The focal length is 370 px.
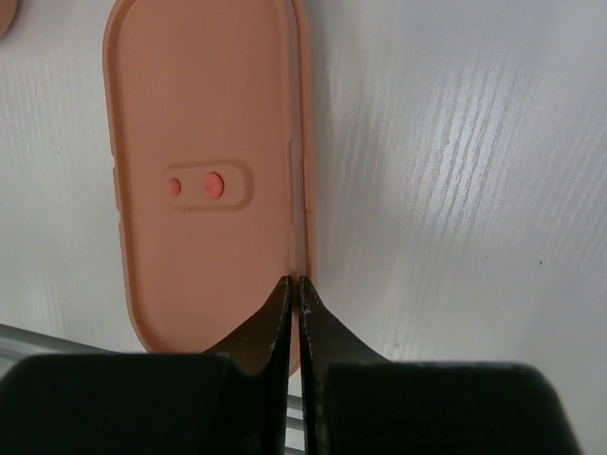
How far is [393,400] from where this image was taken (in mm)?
32

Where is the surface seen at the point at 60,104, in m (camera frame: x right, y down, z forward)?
(-0.131, -0.068, 0.197)

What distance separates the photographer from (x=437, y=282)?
0.203 m

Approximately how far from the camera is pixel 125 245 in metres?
0.181

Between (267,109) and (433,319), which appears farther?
(433,319)

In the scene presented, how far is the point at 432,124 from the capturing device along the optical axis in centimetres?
17.3

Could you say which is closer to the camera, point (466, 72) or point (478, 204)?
point (466, 72)

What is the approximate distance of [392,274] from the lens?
0.205 meters

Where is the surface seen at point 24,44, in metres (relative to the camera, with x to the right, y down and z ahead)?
(-0.143, -0.096, 0.188)

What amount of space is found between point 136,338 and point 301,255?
16.5 centimetres

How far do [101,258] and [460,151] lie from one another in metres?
0.216

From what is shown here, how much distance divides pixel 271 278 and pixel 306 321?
6.3cm

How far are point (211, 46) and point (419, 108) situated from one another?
0.096 metres

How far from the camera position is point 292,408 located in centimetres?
9.3

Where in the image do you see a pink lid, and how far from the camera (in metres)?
(204, 180), 0.158 metres

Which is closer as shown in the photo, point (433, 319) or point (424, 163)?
point (424, 163)

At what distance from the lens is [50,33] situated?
0.604ft

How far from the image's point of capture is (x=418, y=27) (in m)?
0.160
